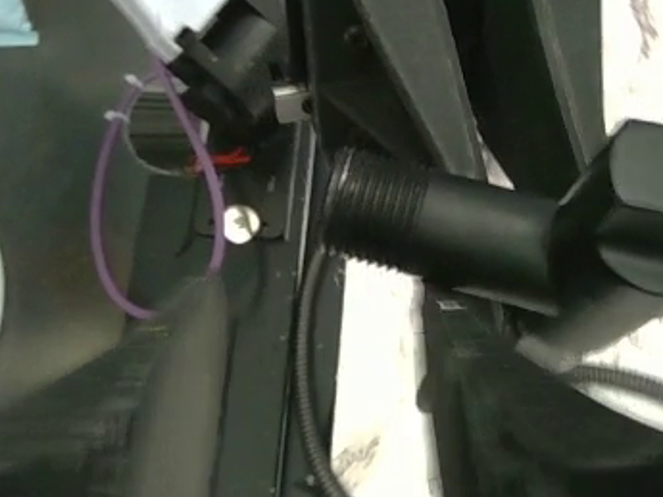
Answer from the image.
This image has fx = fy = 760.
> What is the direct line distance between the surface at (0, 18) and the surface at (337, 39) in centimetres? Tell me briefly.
My estimate is 54.1 centimetres.
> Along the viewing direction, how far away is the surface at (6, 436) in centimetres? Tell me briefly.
It's 7.7 centimetres away.
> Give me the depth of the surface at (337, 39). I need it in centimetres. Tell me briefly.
It's 17.6 centimetres away.
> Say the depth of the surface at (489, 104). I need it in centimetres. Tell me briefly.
I'd say 20.0 centimetres.
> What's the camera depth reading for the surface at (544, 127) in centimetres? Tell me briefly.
That's 16.7 centimetres.
